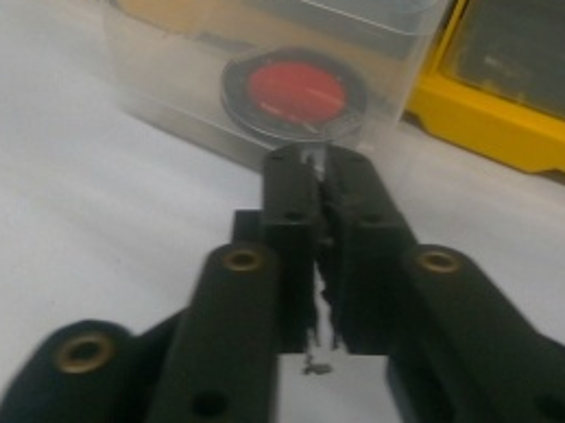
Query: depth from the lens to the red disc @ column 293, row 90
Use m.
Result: 0.162
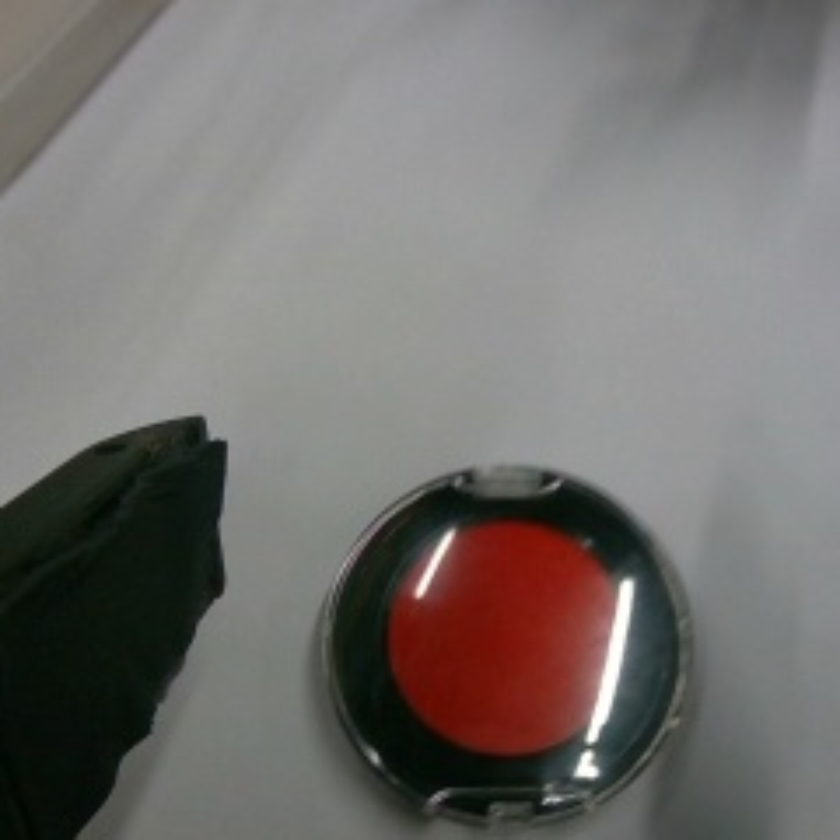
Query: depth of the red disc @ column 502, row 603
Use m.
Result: 0.128
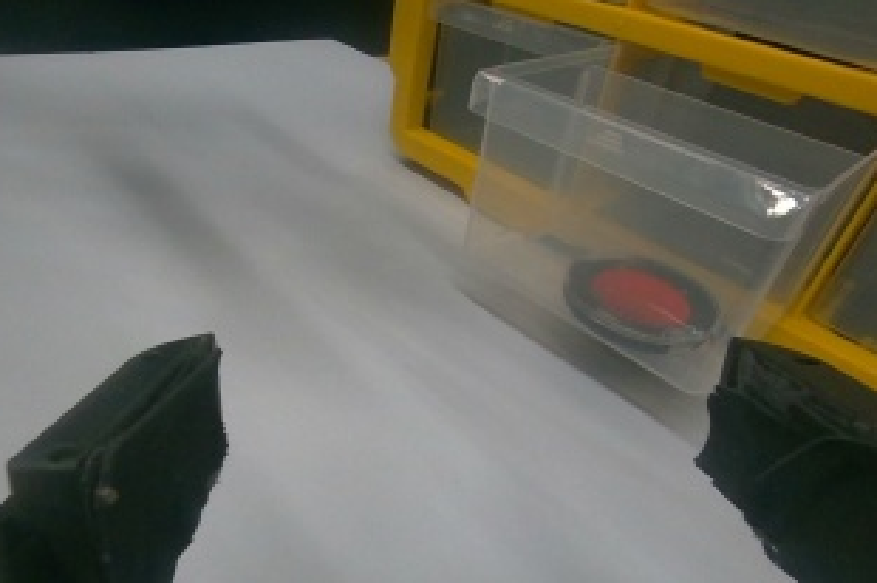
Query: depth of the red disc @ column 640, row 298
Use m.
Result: 0.220
